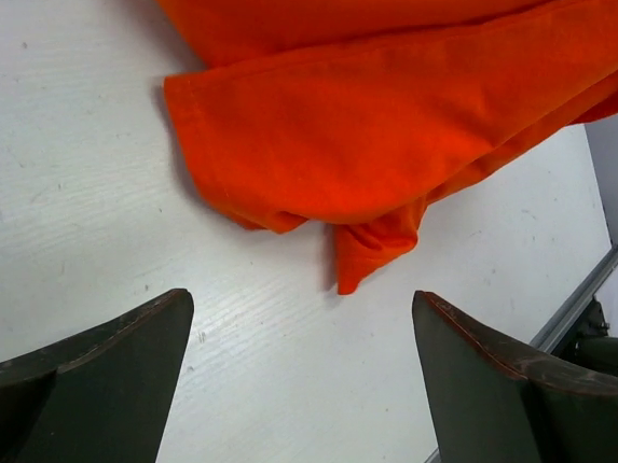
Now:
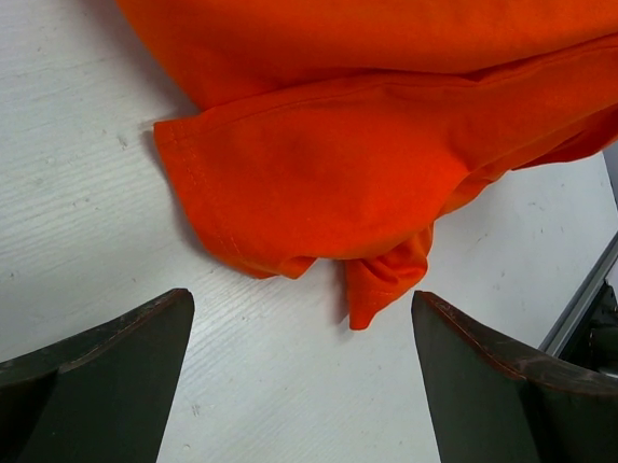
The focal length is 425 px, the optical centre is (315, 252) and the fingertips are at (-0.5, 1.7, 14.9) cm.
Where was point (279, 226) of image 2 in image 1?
[274, 182]
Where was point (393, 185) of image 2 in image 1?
[388, 157]
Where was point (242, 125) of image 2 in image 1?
[244, 83]
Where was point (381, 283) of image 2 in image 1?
[367, 250]
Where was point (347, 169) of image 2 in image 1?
[342, 133]
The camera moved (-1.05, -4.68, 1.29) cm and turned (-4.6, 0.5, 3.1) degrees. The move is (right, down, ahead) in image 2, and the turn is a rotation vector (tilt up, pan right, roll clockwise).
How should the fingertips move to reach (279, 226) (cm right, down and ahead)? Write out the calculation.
Match in image 1: (274, 182)
Lens distortion: small
Without the rotation = (274, 182) rotated by (4.6, -0.5, -3.1) degrees = (265, 149)
Parallax in y = 149 - 226 = -77 px
Pixels from centre = 149 - 252 = -103 px
Depth = (focal length * move down - pixels from centre * move ahead) / parallax = (425 * (-4.68) - (-103) * 1.29) / (-77) = (-1989 - (-132.87)) / (-77) = -1856.13 / (-77) = 24.1 cm
Right of the camera = (x - centre x) * depth / focal length = (279 - 315) * 24.1 / 425 = -2.0 cm
Down from the camera = (y - centre y) * depth / focal length = (226 - 252) * 24.1 / 425 = -1.5 cm
From the fingertips = (right, down, depth) - fingertips = (-2.0, -1.5, 24.1) - (-0.5, 1.7, 14.9) = (-1.5, -3.2, 9.2) cm
Between the fingers? no
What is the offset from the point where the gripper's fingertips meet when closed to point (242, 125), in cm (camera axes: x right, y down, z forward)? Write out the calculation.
Match in image 1: (244, 83)
Lens distortion: small
Without the rotation = (244, 83) rotated by (4.6, -0.5, -3.1) degrees = (227, 46)
Parallax in y = 46 - 125 = -79 px
Pixels from centre = 46 - 252 = -206 px
Depth = (focal length * move down - pixels from centre * move ahead) / parallax = (425 * (-4.68) - (-206) * 1.29) / (-79) = (-1989 - (-265.74)) / (-79) = -1723.26 / (-79) = 21.8 cm
Right of the camera = (x - centre x) * depth / focal length = (242 - 315) * 21.8 / 425 = -3.7 cm
Down from the camera = (y - centre y) * depth / focal length = (125 - 252) * 21.8 / 425 = -6.5 cm
From the fingertips = (right, down, depth) - fingertips = (-3.7, -6.5, 21.8) - (-0.5, 1.7, 14.9) = (-3.2, -8.2, 6.9) cm
Between the fingers? no
